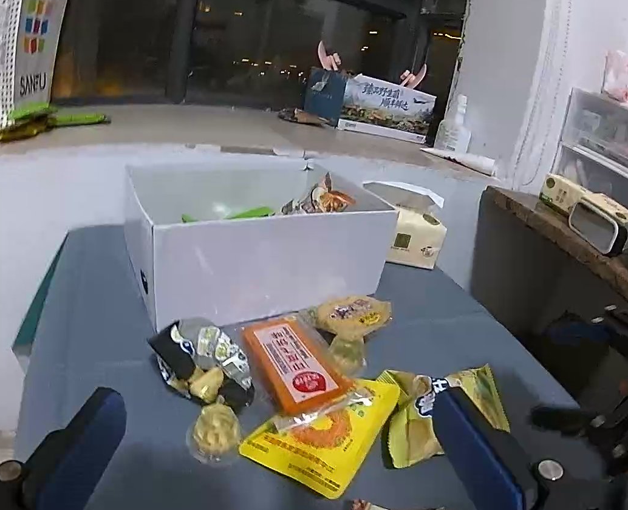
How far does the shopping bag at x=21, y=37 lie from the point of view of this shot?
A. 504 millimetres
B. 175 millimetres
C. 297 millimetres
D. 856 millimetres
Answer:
A
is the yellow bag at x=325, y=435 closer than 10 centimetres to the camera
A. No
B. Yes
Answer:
A
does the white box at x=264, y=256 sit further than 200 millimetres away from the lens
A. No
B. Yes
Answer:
B
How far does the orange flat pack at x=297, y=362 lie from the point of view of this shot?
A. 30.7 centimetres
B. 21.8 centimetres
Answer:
A
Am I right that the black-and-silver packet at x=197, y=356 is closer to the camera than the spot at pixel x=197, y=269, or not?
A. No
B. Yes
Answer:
B
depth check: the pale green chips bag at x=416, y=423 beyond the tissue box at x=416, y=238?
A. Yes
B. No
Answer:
B
